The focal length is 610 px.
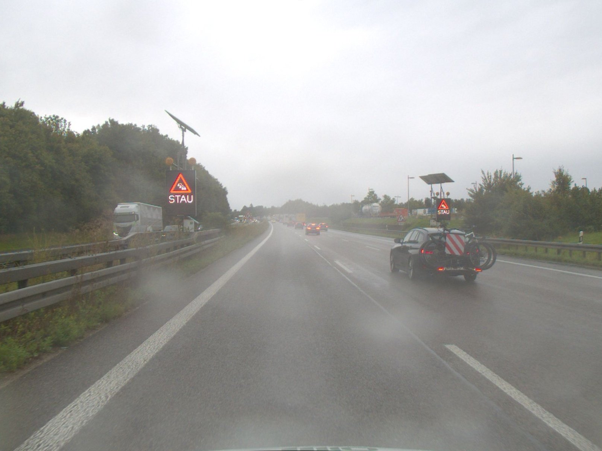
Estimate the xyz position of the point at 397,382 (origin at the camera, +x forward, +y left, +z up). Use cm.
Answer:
(605, -96, -148)

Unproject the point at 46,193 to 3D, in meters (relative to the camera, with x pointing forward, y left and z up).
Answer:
(68.81, 28.85, 3.46)

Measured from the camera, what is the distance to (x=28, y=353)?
6.49 m

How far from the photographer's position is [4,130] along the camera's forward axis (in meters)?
64.7

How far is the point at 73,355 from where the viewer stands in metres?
7.22

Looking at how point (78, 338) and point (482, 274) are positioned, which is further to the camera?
point (482, 274)

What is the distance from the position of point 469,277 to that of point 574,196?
29.3 meters

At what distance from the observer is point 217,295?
13.3 metres

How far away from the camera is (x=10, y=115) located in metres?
73.6

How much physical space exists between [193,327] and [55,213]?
68296 millimetres

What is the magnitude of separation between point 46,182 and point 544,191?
54.0m

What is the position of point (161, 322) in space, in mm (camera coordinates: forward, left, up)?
(9615, 2203, -1466)

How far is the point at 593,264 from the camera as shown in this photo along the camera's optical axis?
83.1 feet

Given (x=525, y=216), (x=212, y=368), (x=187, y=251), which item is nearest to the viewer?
(x=212, y=368)

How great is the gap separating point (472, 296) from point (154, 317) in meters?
6.70

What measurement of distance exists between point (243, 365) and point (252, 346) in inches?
37.2

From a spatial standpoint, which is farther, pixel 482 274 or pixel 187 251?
pixel 187 251

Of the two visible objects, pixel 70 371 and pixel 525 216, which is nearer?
pixel 70 371

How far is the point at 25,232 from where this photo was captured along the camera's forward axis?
2551 inches

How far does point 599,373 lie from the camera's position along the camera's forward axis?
257 inches

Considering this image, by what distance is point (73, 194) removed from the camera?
7641 centimetres

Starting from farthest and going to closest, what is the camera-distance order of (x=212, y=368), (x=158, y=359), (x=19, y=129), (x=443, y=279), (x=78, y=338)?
(x=19, y=129), (x=443, y=279), (x=78, y=338), (x=158, y=359), (x=212, y=368)

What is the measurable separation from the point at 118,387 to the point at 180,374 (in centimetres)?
75
